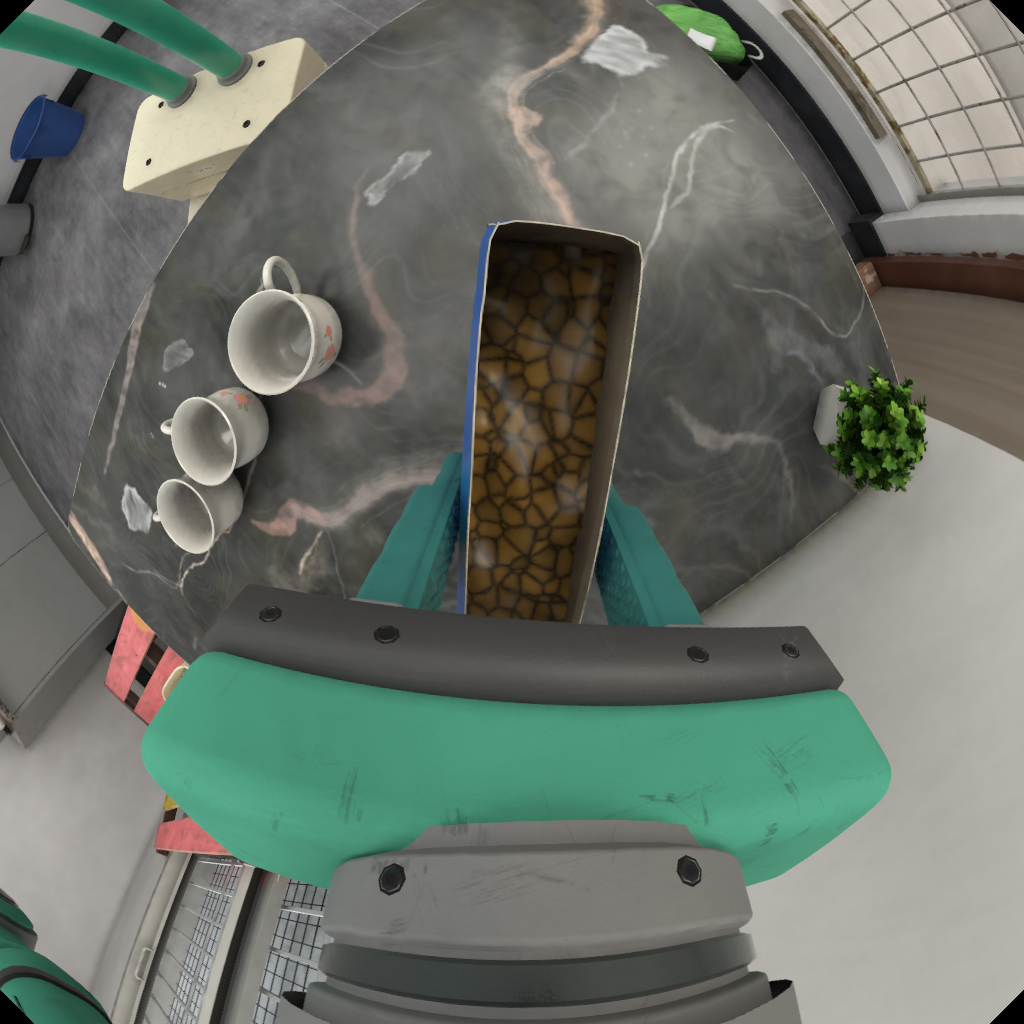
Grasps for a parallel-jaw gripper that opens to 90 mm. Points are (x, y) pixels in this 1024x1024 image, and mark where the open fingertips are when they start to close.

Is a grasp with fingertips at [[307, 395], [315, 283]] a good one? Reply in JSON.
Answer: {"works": true}

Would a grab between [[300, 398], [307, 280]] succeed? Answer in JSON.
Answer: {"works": true}

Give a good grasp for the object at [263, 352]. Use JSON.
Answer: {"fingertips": [[284, 398], [313, 279]]}

